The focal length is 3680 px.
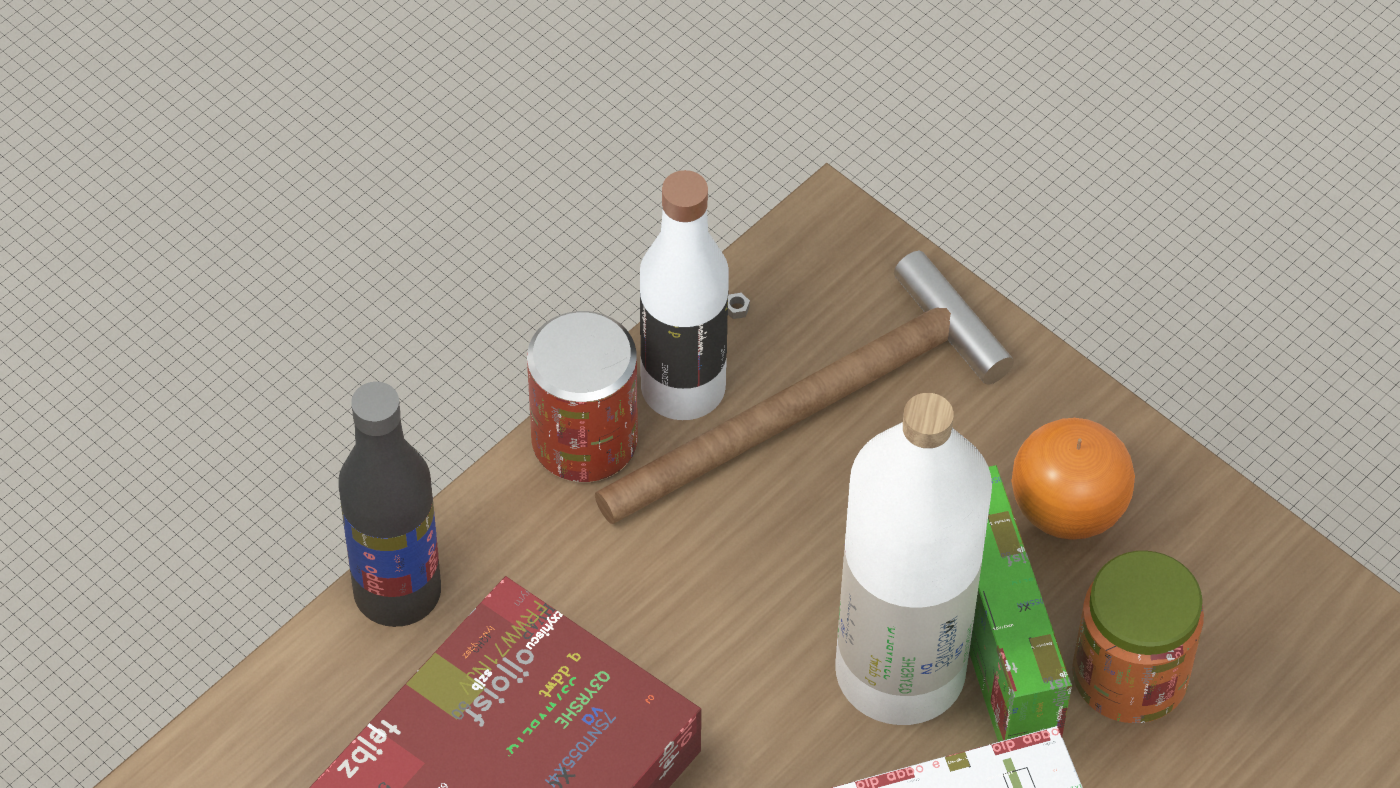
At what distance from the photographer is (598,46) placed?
374.5 cm

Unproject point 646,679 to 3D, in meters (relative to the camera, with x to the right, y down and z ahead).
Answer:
(-0.035, 0.186, 2.397)

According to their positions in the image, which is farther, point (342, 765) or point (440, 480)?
point (440, 480)

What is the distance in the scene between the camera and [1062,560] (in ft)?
8.269

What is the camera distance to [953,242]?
361.3 cm

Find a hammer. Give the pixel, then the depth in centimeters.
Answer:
(823,388), 256.8 centimeters

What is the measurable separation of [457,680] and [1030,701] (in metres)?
0.372

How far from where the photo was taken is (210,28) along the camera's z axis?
12.316ft

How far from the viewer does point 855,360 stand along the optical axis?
258.0 cm

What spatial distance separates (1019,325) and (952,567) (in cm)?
38.1

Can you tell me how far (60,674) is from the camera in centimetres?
333.7

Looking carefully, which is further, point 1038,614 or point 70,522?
point 70,522

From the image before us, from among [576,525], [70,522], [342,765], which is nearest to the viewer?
[342,765]

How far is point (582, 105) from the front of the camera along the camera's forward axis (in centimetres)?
370.3

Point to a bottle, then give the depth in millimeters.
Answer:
[911, 566], 2279 millimeters

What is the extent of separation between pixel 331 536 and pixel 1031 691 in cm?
119.4

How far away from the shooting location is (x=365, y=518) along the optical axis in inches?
93.49

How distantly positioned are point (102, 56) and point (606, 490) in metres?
1.390

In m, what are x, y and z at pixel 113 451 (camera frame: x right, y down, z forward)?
(-0.553, 0.054, 3.470)
